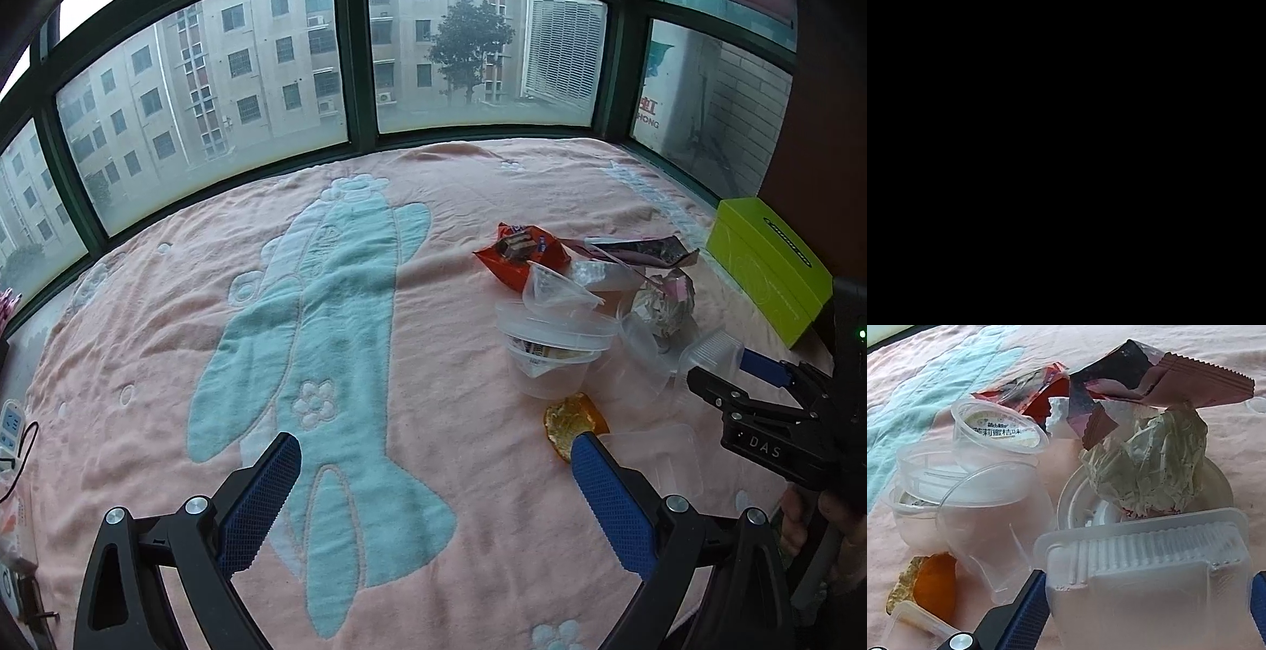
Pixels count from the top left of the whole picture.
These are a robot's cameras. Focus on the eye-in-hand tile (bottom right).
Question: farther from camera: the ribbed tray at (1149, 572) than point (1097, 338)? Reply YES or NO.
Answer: NO.

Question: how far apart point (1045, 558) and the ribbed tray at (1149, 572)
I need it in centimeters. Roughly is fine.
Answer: That's roughly 4cm.

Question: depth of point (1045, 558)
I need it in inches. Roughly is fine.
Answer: Roughly 5in.

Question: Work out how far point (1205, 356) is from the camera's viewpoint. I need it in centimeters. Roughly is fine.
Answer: I'd estimate 29cm.

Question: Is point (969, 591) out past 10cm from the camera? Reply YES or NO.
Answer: YES.

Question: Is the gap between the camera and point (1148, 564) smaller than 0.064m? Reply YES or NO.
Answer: NO.

